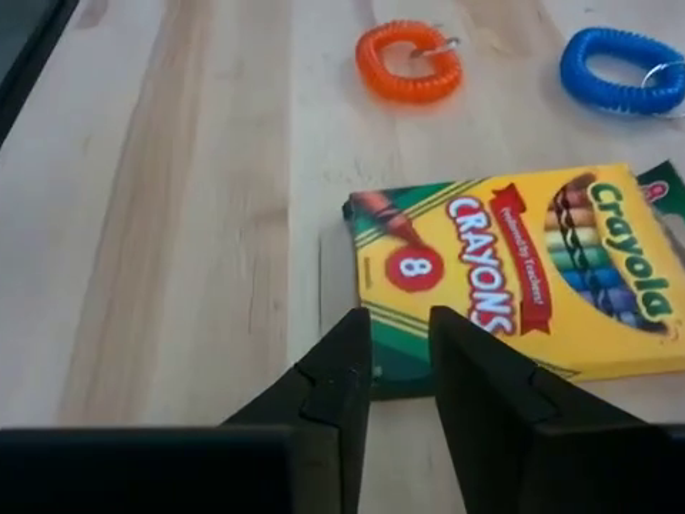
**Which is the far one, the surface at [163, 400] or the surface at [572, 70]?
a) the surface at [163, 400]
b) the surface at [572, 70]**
b

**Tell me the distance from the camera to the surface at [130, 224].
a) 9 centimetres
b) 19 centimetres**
b

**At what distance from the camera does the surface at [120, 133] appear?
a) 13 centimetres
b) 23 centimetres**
b

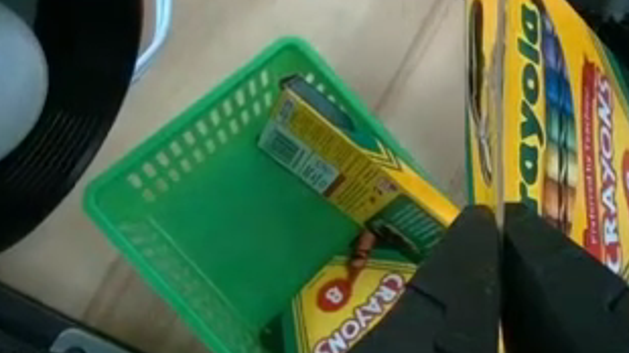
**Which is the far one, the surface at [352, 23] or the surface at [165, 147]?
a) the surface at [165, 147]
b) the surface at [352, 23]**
b

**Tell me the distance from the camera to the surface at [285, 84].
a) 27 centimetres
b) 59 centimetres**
a

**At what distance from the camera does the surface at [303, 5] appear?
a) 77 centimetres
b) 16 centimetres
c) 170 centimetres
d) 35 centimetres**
d

